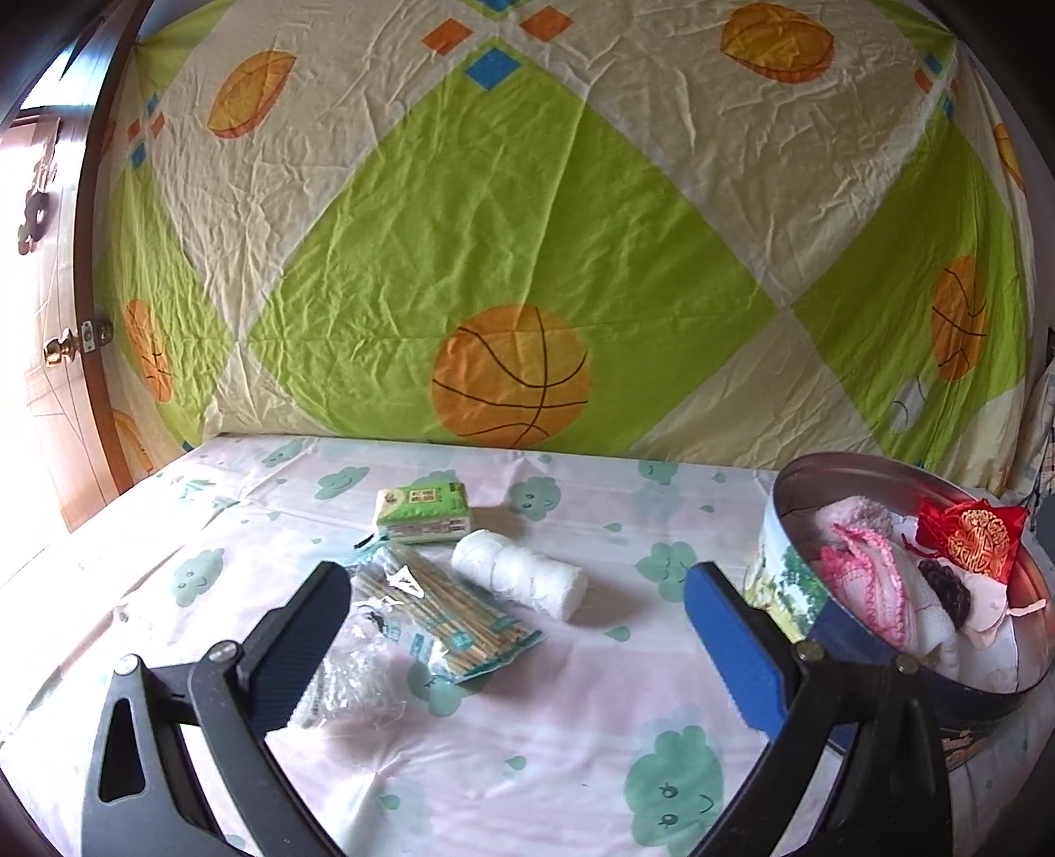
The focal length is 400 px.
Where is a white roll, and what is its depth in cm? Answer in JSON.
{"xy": [507, 569], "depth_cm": 22.4}
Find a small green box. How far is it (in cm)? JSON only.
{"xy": [415, 513], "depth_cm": 27.5}
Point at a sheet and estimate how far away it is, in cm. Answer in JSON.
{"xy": [558, 757], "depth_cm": 13.8}
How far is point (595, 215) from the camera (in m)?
0.280
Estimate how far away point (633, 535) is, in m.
0.291
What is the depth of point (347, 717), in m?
0.148
